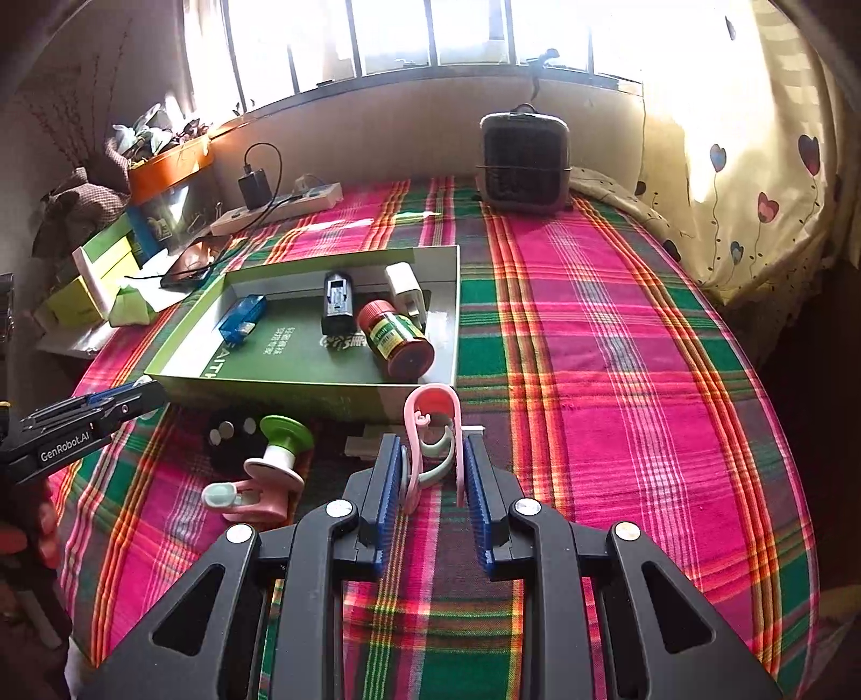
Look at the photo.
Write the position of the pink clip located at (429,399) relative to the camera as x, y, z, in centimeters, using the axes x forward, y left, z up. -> 12.8, 0.0, -1.5
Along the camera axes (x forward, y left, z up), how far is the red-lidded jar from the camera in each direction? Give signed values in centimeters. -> 19.3, 2.0, 1.4
